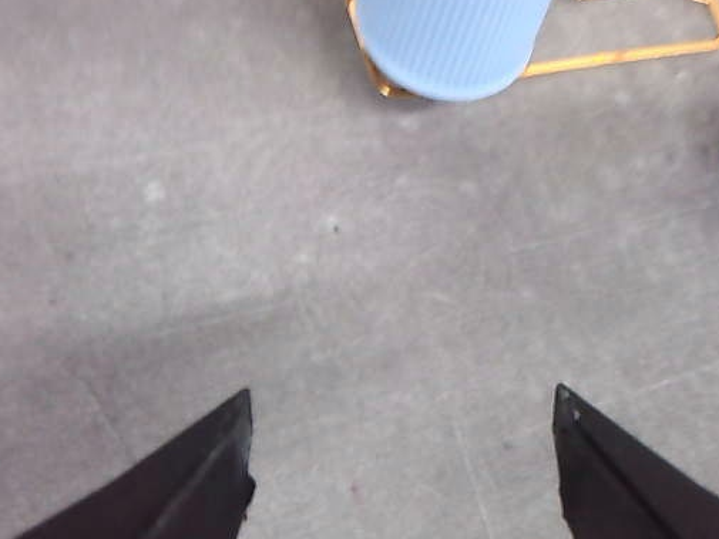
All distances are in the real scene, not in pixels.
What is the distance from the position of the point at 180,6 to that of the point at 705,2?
1.026 feet

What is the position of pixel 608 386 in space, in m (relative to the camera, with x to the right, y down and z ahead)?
(0.117, 0.055, 0.299)

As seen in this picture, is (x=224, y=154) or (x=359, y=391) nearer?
(x=359, y=391)

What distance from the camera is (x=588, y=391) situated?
29.6 cm

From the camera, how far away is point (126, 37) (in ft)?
1.02

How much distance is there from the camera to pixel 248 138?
1.003 feet

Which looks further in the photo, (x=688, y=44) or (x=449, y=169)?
(x=688, y=44)

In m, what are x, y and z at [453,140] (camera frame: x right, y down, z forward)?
(0.048, -0.066, 0.326)

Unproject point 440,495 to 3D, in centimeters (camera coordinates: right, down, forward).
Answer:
(3.4, 9.4, 27.1)

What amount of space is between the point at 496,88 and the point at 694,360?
0.542 feet

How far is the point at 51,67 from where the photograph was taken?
0.982 ft

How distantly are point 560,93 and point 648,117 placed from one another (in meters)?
0.05

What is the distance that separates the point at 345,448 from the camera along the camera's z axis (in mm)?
270

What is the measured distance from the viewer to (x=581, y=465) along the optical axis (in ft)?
0.34

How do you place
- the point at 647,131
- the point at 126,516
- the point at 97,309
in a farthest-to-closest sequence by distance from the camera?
the point at 647,131, the point at 97,309, the point at 126,516

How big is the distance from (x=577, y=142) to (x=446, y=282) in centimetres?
11.3

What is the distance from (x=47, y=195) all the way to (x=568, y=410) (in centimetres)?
24.3

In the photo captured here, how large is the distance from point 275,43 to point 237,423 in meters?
0.26

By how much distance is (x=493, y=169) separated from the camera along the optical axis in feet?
1.06

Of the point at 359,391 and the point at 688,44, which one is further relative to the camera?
the point at 688,44

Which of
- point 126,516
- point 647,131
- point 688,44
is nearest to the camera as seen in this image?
point 126,516

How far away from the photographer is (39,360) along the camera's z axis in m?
0.26

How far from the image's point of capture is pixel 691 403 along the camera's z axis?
303 mm
